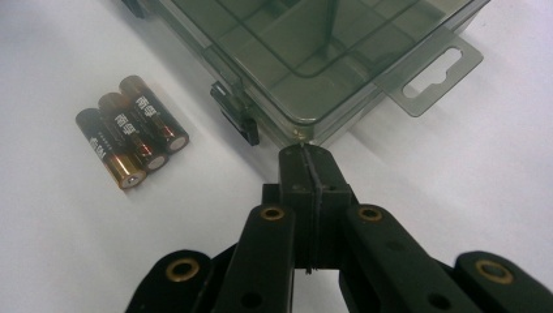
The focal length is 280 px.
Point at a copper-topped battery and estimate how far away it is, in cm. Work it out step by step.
Position in the image: (154, 114)
Endpoints: (144, 120), (162, 106)
Size in pixels = √((162 − 144)² + (120 − 106)²) = 23 px
Actual size ≈ 1.2 cm
Distance = focal length × actual size ÷ size in pixels = 280 × 1.2 ÷ 23 = 14.6 cm
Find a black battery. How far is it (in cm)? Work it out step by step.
Position in the image: (120, 162)
Endpoints: (98, 156), (118, 141)
Size in pixels = √((118 − 98)² + (156 − 141)²) = 25 px
Actual size ≈ 1.2 cm
Distance = focal length × actual size ÷ size in pixels = 280 × 1.2 ÷ 25 = 13.4 cm
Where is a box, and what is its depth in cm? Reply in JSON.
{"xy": [348, 42], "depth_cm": 11.5}
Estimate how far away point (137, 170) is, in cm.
14.0
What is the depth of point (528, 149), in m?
0.138
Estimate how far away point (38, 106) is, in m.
0.171
